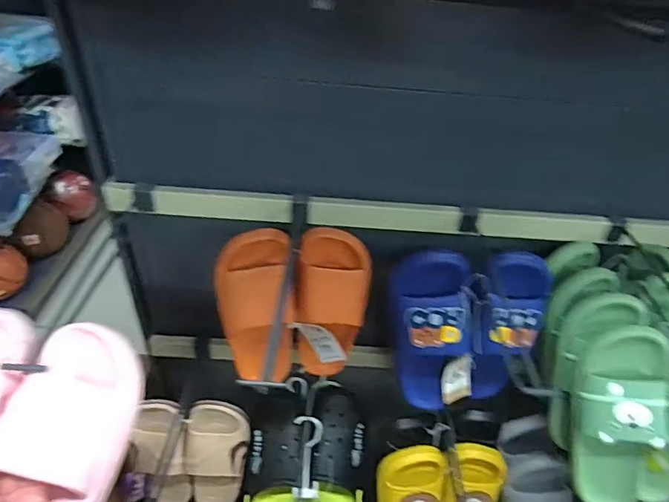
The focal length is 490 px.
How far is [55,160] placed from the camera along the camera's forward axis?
248.3 centimetres

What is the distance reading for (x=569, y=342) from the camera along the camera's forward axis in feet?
2.201

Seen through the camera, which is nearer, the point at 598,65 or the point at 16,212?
the point at 598,65

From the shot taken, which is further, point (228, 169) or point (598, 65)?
point (228, 169)

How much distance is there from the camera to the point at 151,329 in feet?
3.237

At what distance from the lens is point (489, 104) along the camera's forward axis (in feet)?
3.541

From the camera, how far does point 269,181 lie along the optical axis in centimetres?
115.4

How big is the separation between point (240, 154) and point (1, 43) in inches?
70.13

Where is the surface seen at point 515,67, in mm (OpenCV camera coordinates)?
(394, -397, 1034)

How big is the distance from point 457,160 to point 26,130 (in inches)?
85.46

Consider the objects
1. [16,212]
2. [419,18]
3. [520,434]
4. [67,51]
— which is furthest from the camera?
[16,212]

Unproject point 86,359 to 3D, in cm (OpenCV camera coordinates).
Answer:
(-23.9, 10.5, 48.7)

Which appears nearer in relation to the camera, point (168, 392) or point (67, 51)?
point (67, 51)

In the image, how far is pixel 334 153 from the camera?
116.4cm

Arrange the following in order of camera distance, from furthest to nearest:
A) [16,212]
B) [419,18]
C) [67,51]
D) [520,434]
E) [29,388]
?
[16,212] > [419,18] > [520,434] > [67,51] > [29,388]

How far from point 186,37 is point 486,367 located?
72.7 cm

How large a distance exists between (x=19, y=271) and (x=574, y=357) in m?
2.360

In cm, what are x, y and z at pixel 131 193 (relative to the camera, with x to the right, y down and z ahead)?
(-29.9, -8.5, 74.1)

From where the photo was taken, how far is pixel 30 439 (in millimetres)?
450

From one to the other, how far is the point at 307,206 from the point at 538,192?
23.33 inches

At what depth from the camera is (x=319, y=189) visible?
1202 millimetres

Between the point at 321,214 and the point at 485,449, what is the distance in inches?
20.15

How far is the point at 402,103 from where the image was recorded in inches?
44.34
